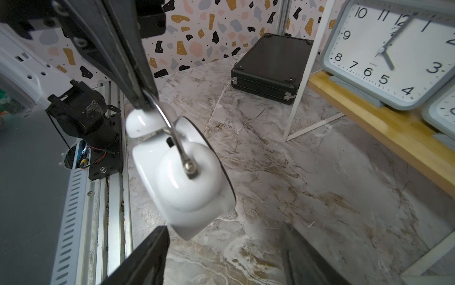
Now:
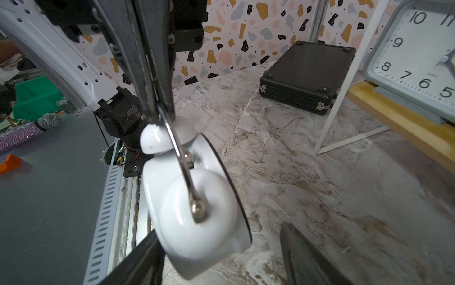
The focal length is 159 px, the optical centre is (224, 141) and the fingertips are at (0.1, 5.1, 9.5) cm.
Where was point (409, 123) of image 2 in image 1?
[357, 108]
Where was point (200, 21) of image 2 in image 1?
[160, 5]
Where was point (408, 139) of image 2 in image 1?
[357, 122]
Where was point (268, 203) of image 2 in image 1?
[243, 190]
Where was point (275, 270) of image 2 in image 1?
[250, 252]
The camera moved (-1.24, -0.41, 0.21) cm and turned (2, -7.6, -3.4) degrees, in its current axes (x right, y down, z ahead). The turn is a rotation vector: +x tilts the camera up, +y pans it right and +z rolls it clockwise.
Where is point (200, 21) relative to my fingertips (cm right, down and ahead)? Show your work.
In image 1: (160, 5)
Lens distortion: small, but non-square pixels can throw off triangulation
Depth ~ 12.3 cm
Right of the camera ~ -1.8 cm
Down from the camera ~ -8.6 cm
Offset = (right, down, depth) - fingertips = (-1.8, -8.6, 12.3) - (0.1, 5.1, 9.5) = (-1.9, -13.7, 2.8) cm
Would the fingertips close on that exact spot? no
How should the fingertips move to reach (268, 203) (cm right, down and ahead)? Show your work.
In image 1: (243, 190)
Lens distortion: small
With the camera's turn undone = (243, 190) rotated by (-2, 7.6, 3.4) degrees = (262, 199)
Disparity in x = 262 - 268 = -6 px, too small to triangulate
Depth ~ 32.0 cm
Right of the camera ~ 8.9 cm
Down from the camera ~ 11.5 cm
Offset = (right, down, depth) - fingertips = (8.9, 11.5, 32.0) - (0.1, 5.1, 9.5) = (8.8, 6.4, 22.5) cm
Would the fingertips close on that exact spot? no
